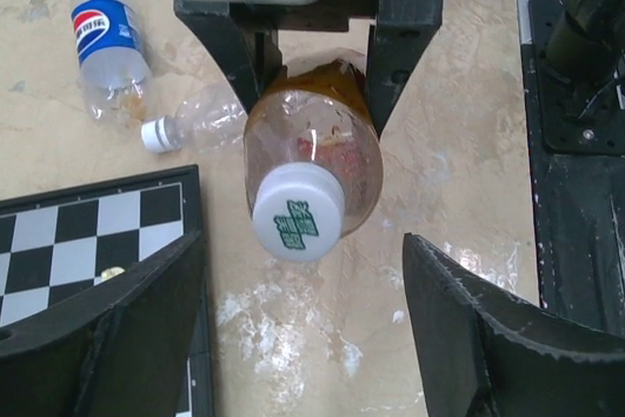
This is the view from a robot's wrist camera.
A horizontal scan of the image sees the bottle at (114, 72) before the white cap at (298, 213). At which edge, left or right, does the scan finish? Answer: right
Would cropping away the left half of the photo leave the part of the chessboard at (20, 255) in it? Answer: no
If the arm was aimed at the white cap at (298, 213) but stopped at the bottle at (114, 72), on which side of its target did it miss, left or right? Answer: left
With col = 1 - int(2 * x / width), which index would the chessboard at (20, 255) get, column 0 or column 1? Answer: column 1
